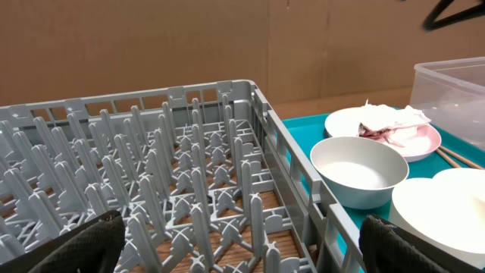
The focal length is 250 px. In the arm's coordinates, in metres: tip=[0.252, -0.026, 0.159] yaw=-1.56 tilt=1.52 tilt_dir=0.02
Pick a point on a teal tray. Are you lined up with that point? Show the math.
Teal tray: pixel (305, 127)
Where the gripper would land if lowered straight down: below the picture
Error right in the picture ≈ 0.119 m
Error up in the picture ≈ 0.388 m
Picture right, in the arm's axes = (cos(yaw), sin(yaw)) = (cos(-1.56), sin(-1.56)) = (0.011, -1.000)
Picture up, in the arm's axes = (-sin(yaw), cos(yaw)) = (1.000, 0.011)
Move = error right × picture right + error up × picture up = 0.119 × (0.011, -1.000) + 0.388 × (1.000, 0.011) = (0.389, -0.115) m
New position = tip + move = (0.252, -0.026) + (0.389, -0.115) = (0.641, -0.141) m
Distance to move = √(0.389² + (-0.115)²) = 0.406 m
Lined up (within 0.02 m)? 0.406 ≥ 0.02, so no
